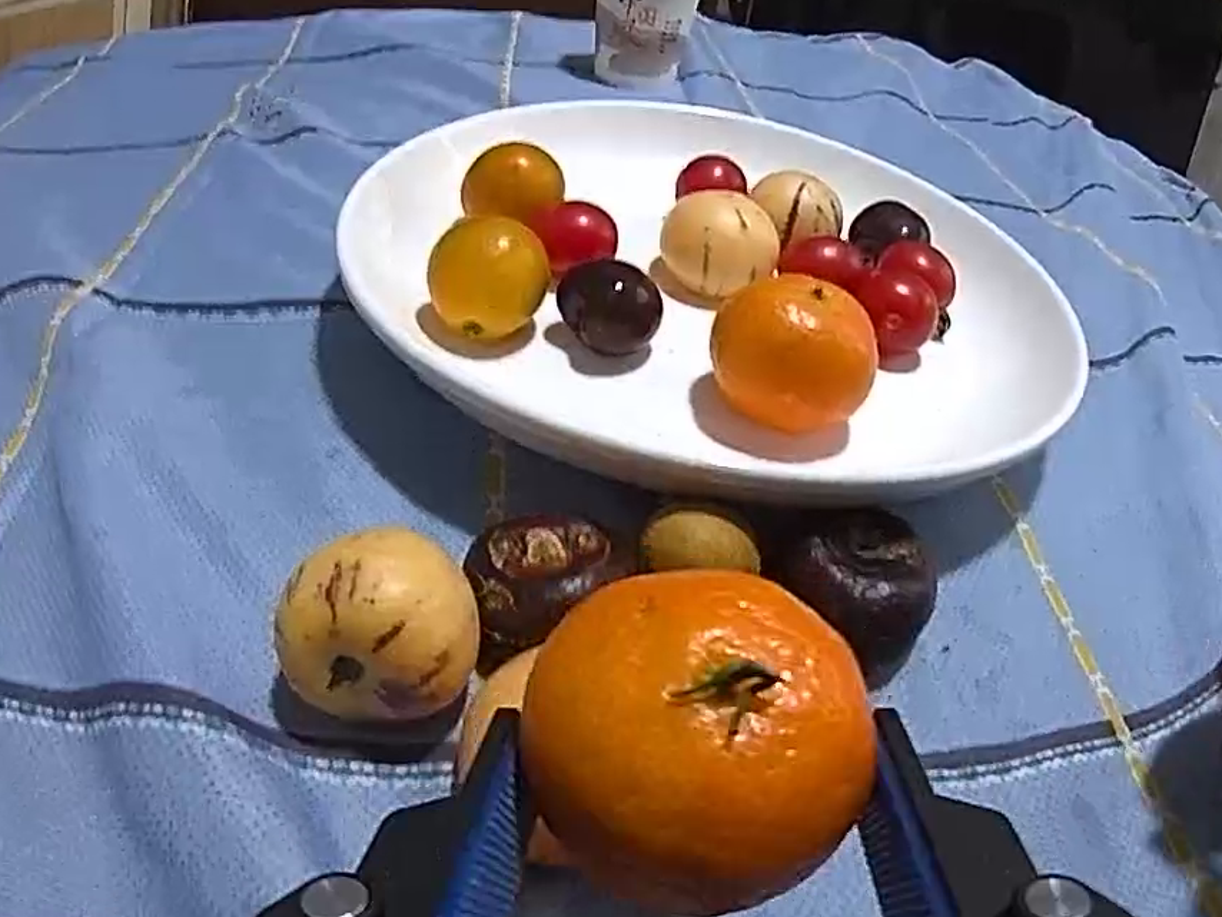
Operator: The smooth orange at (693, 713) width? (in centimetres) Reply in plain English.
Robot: The real width of the smooth orange at (693, 713) is roughly 4.3 cm.
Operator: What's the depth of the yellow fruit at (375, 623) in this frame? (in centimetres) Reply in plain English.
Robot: The depth of the yellow fruit at (375, 623) is 15.3 cm.
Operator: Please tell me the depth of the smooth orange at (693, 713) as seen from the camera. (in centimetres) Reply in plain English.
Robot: From the viewpoint of this photo, the smooth orange at (693, 713) is 9.7 cm away.
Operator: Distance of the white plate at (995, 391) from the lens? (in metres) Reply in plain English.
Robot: Seen from the camera, the white plate at (995, 391) lies at a depth of 0.288 m.
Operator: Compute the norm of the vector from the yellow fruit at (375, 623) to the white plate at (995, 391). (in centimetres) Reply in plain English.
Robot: In the real scene, the yellow fruit at (375, 623) and the white plate at (995, 391) are separated by 21.9 cm, point to point.
